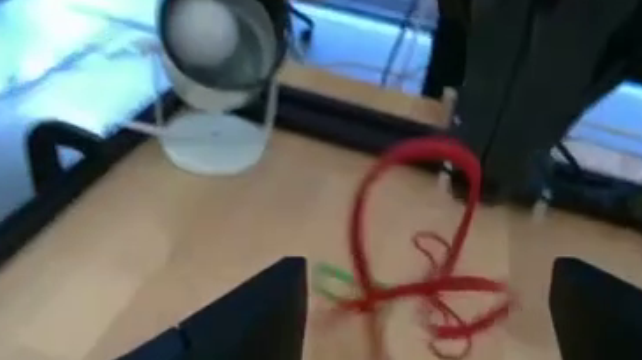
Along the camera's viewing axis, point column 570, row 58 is 0.11 m out.
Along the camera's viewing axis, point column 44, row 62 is 2.54 m out.
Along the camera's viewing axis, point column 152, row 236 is 0.49 m out.
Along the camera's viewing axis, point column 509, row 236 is 0.56 m out.
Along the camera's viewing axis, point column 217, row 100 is 0.51 m out.
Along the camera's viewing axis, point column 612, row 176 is 0.64 m out.
